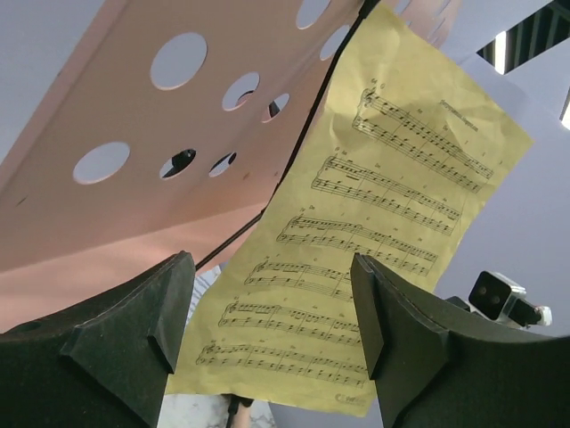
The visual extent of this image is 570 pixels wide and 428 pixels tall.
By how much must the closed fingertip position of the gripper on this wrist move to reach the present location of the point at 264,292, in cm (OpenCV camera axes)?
(-0.9, 3.2, 9.4)

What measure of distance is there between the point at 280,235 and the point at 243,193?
0.263 ft

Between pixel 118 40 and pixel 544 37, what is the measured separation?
11.609 ft

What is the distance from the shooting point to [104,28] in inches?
3.14

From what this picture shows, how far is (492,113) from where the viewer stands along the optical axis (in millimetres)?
242

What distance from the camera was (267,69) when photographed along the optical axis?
14.8cm

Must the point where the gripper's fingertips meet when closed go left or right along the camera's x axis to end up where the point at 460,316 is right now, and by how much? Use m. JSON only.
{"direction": "right", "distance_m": 0.047}

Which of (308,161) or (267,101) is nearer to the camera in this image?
(267,101)

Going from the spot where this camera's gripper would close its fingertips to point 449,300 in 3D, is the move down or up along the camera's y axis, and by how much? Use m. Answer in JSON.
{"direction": "down", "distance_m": 0.066}

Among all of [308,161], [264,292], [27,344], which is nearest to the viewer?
[27,344]

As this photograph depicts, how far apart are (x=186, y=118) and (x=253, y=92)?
36 millimetres

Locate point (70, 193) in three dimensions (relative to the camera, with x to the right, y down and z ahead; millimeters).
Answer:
(-75, -8, 119)

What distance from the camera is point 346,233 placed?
9.88 inches

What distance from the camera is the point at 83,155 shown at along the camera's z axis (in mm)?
108

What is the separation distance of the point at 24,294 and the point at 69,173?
0.057 metres

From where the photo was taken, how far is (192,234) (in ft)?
0.786

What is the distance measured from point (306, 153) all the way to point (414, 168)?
0.100 m

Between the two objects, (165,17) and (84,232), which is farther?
(84,232)

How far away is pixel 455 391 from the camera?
0.201 ft

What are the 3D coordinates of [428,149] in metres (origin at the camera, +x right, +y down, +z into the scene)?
(0.096, -0.047, 0.237)

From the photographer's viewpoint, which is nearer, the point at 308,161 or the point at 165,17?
the point at 165,17

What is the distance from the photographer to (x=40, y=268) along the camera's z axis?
0.140 m

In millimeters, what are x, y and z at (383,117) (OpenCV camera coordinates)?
(55, -58, 200)

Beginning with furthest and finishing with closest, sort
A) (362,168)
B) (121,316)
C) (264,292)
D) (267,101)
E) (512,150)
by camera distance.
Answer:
1. (512,150)
2. (264,292)
3. (362,168)
4. (267,101)
5. (121,316)

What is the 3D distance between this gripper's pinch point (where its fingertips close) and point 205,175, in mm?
71

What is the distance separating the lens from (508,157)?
10.89 inches

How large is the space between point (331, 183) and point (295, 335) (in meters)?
0.134
